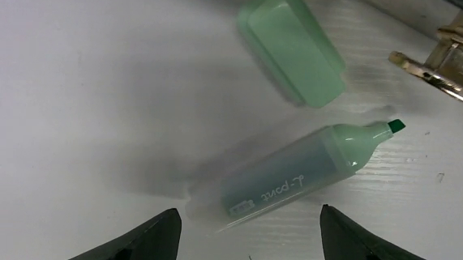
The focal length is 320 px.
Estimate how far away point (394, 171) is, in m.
0.149
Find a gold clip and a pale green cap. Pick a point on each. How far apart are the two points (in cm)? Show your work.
Gold clip: pixel (458, 66), depth ≈ 8.7 cm
Pale green cap: pixel (290, 41), depth ≈ 11.1 cm
Difference across the image ≈ 4.7 cm
Depth difference = 11.1 - 8.7 = 2.4 cm
Total distance = √(difference across the image² + depth difference²) = √(4.7² + 2.4²) = 5.3 cm
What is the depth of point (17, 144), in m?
0.153
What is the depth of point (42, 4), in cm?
12.3
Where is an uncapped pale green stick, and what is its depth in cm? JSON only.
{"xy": [300, 175], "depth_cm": 14.8}
